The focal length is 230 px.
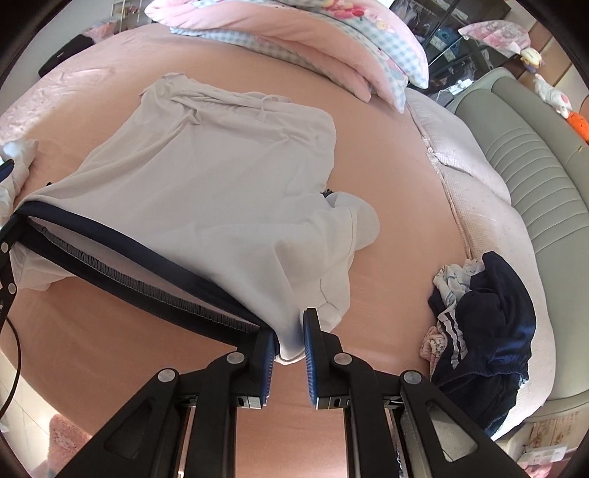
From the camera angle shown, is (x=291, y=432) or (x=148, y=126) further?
(x=148, y=126)

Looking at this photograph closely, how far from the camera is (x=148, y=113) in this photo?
246 millimetres

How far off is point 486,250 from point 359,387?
482 millimetres

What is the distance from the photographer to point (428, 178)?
1.475ft

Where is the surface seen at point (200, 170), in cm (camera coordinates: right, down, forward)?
(-11.0, -10.0, 23.6)

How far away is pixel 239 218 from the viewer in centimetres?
22.1

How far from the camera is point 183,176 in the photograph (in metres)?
0.225

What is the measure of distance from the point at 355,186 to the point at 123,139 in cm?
34.0

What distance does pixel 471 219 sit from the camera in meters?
0.399

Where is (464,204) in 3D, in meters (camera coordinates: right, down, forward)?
(0.404, -0.120, 0.419)

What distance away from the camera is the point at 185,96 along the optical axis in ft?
0.937

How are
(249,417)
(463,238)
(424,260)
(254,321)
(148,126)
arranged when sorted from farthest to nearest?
1. (463,238)
2. (424,260)
3. (148,126)
4. (249,417)
5. (254,321)

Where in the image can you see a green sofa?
(530, 158)

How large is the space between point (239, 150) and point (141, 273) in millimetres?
218

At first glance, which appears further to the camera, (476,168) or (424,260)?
(476,168)

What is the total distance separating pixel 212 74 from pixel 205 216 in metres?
0.409

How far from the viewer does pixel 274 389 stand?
0.554 feet

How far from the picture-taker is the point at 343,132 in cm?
39.1
